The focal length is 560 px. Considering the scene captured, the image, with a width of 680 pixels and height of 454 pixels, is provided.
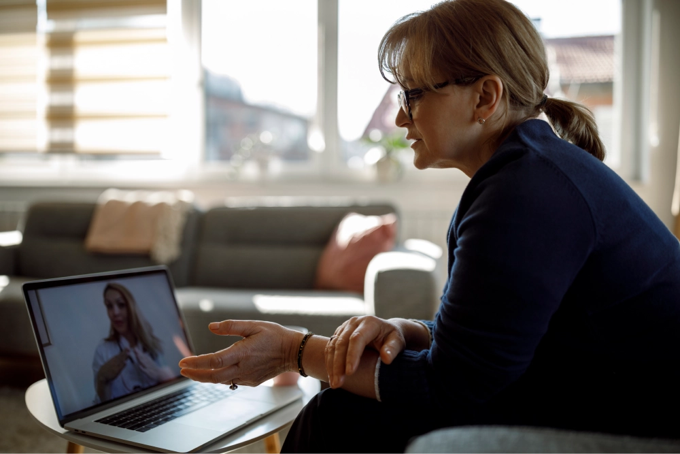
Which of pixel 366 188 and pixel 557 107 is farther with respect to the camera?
pixel 366 188

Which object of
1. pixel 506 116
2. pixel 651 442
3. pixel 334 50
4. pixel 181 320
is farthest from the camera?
pixel 334 50

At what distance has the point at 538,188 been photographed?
729 millimetres

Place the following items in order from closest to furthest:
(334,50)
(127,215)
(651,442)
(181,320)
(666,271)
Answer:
(651,442) → (666,271) → (181,320) → (127,215) → (334,50)

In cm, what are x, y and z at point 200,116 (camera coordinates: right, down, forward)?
(-92, -73, 369)

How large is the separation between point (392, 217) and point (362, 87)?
1.22m

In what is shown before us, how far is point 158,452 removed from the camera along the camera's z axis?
0.89 m

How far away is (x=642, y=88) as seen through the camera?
124 inches

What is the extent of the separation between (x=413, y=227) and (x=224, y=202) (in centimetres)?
119

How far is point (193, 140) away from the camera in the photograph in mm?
3717

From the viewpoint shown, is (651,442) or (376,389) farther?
(376,389)

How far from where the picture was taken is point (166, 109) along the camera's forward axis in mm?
3574

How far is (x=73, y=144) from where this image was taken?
3.74 m

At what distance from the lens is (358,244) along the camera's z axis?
97.2 inches

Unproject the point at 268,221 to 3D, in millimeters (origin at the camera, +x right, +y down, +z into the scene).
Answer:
(-357, -27, 2807)

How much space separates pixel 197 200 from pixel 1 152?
5.23 feet

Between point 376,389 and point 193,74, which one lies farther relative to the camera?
point 193,74

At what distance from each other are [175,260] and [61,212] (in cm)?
82

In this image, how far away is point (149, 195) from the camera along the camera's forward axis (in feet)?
10.1

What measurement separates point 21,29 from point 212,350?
299 centimetres

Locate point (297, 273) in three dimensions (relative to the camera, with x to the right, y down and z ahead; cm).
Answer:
(-20, 22, 265)

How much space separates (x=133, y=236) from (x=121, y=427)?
199cm

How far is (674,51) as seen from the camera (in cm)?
301
